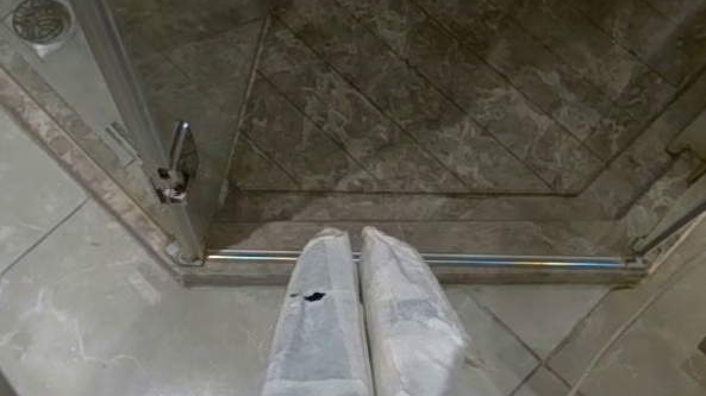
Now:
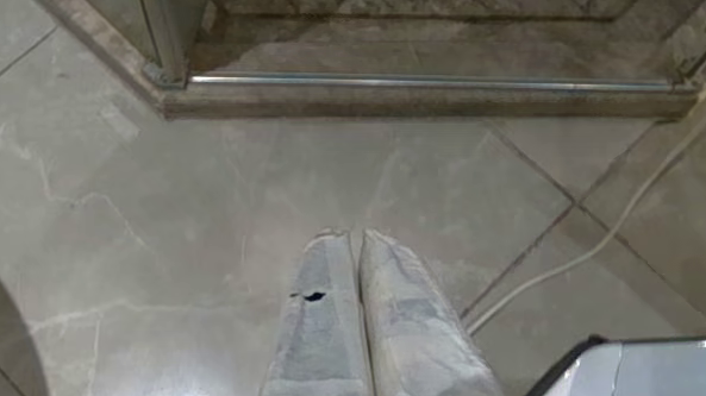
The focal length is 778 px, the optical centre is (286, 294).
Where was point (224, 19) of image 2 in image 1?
[236, 194]
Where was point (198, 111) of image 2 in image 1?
[213, 281]
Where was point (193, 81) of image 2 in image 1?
[209, 259]
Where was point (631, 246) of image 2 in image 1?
out of view
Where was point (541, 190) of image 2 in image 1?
[512, 351]
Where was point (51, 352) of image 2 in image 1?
out of view
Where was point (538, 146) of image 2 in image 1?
[510, 311]
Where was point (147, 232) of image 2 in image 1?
[170, 389]
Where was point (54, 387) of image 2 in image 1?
out of view
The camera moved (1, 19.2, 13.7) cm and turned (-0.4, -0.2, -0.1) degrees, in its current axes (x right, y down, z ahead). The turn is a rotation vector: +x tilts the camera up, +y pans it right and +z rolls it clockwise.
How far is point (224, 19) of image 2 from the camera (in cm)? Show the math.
In image 1: (236, 194)
Lens distortion: small
Without the rotation = (236, 194) rotated by (0.4, 0.2, 0.1) degrees = (239, 188)
Parallax in y = 188 - 19 = 169 px
Pixels from centre = 188 - 294 = -106 px
Depth = (focal length × move down - pixels from centre × move ahead) / parallax = (778 × 19.2 - (-106) × 13.7) / 169 = (14937.6 - (-1452.2)) / 169 = 16389.8 / 169 = 97.0 cm
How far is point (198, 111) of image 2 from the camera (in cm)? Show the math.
In image 1: (213, 281)
Lens distortion: small
Without the rotation = (213, 281) rotated by (0.4, 0.2, 0.1) degrees = (216, 275)
Parallax in y = 275 - 111 = 164 px
Pixels from centre = 275 - 294 = -19 px
Depth = (focal length × move down - pixels from centre × move ahead) / parallax = (778 × 19.2 - (-19) × 13.7) / 164 = (14937.6 - (-260.3)) / 164 = 15197.9 / 164 = 92.7 cm
